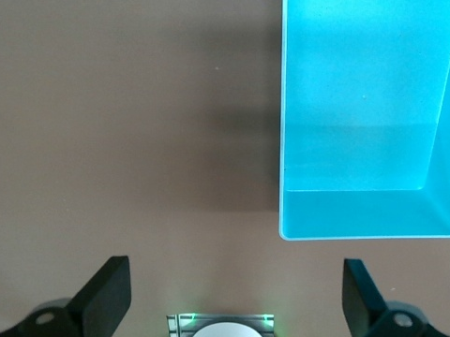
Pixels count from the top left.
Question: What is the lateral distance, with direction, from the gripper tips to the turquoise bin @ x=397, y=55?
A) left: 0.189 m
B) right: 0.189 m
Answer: B

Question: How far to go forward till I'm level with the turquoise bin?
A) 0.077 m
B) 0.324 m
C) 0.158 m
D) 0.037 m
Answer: B

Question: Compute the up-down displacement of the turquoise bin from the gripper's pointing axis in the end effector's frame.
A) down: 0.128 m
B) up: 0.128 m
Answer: B

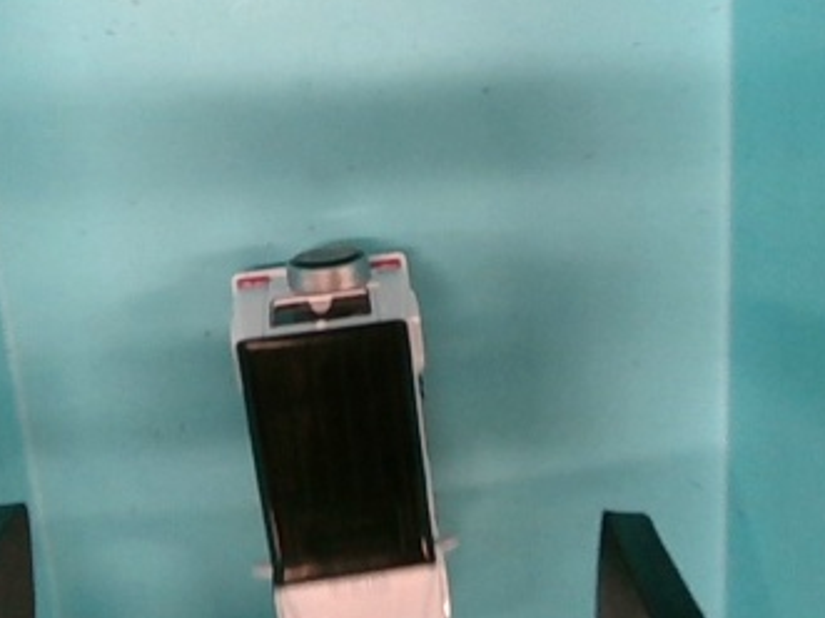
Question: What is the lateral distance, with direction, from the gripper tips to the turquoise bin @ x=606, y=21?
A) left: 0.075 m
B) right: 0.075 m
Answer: B

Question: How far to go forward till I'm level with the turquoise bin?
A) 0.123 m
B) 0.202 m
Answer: A

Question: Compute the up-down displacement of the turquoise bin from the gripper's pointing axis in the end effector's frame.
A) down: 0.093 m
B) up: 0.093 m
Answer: B

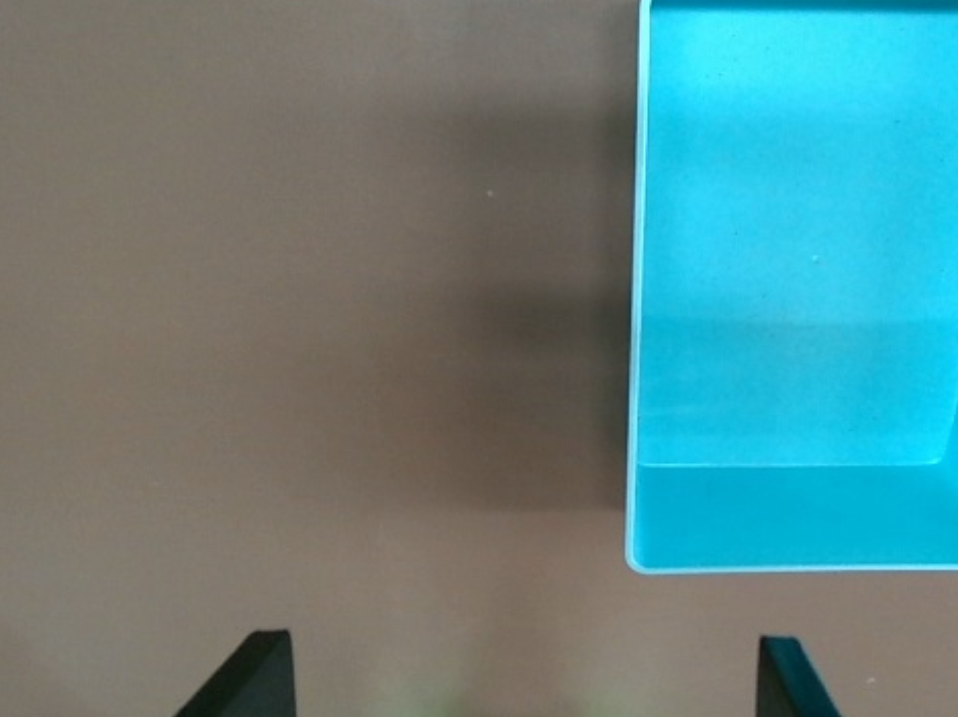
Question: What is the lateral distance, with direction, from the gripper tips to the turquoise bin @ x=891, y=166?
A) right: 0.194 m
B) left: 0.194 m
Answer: A

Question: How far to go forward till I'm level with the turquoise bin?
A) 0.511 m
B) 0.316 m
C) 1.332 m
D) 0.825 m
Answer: B

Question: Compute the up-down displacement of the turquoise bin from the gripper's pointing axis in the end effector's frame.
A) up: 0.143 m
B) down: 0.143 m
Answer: A

